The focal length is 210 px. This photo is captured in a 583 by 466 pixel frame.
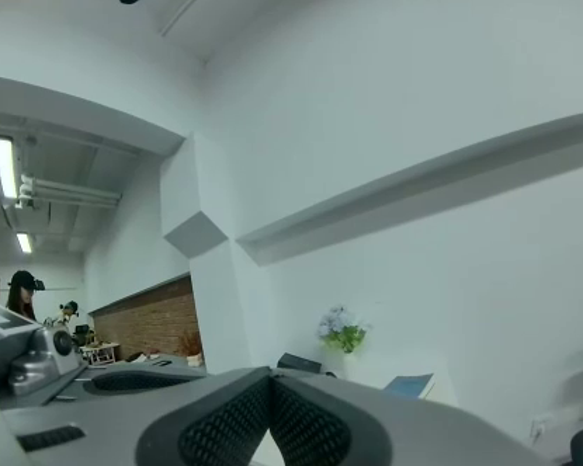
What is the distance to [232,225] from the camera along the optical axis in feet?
3.40

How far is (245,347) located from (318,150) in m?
0.92

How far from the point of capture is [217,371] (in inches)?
37.85

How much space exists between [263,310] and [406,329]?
2.168ft

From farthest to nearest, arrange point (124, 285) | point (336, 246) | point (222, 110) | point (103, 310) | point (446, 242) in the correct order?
point (103, 310) → point (124, 285) → point (222, 110) → point (336, 246) → point (446, 242)

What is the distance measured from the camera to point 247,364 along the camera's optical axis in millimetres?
858

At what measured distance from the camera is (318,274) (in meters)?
0.93

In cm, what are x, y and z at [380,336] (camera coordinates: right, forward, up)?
(36.2, 75.9, -40.1)

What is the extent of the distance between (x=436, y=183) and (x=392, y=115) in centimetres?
29.1

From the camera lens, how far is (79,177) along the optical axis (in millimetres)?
2148

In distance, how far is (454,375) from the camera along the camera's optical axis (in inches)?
22.94

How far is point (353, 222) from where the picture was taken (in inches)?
34.79

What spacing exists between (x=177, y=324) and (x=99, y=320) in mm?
3758

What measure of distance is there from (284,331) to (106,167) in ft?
9.85

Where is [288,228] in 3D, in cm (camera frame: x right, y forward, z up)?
(-1.3, 103.9, 2.5)

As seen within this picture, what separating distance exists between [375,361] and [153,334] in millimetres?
2111

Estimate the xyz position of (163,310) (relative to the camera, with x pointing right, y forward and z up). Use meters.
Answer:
(-1.191, 1.678, -0.707)

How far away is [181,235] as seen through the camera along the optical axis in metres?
1.05

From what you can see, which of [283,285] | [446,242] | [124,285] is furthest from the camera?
[124,285]

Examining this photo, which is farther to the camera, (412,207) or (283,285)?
(283,285)

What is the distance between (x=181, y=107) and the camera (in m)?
1.15

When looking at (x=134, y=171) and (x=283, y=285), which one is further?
(x=134, y=171)

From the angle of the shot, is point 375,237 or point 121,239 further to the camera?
point 121,239
